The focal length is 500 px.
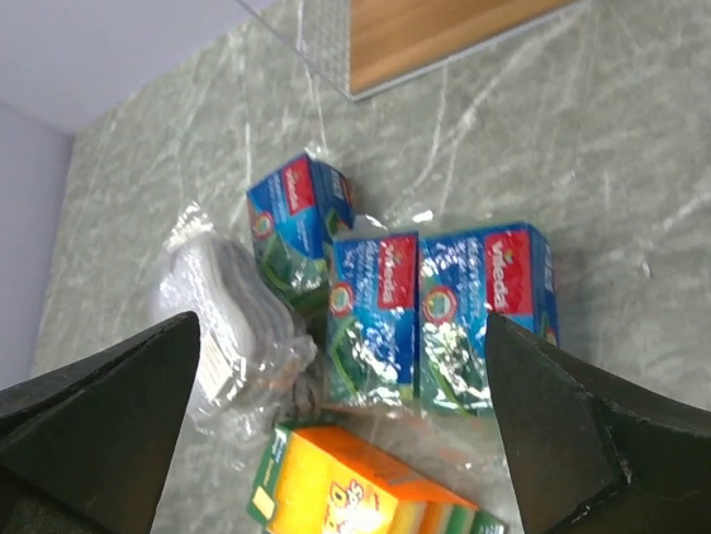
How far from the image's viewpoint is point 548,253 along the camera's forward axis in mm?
322

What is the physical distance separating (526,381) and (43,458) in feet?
0.307

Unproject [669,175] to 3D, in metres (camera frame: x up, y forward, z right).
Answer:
(0.059, 0.316, 0.202)

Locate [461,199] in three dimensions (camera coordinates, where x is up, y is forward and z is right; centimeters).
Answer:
(5.4, 40.0, 8.6)

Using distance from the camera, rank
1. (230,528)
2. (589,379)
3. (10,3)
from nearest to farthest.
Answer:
(589,379), (230,528), (10,3)

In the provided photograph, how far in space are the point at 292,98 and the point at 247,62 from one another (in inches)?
4.65

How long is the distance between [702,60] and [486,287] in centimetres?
21.0

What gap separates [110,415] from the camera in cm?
9.8

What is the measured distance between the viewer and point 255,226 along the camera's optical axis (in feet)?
1.457

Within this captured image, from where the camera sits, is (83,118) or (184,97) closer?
(184,97)

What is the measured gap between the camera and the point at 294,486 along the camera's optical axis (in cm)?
34.4

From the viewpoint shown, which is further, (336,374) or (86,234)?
(86,234)

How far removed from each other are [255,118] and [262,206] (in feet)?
0.632

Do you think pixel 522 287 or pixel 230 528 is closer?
pixel 522 287

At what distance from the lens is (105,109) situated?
2.782ft

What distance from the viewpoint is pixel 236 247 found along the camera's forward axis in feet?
1.364

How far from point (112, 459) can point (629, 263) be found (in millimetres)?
316

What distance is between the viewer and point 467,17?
1.402ft

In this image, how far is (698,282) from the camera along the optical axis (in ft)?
0.960

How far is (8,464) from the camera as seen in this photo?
70 millimetres

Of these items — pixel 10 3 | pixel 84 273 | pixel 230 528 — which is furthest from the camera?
pixel 84 273

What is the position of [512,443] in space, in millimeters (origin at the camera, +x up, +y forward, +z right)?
(-43, 122, 39)

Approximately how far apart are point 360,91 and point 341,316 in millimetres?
244
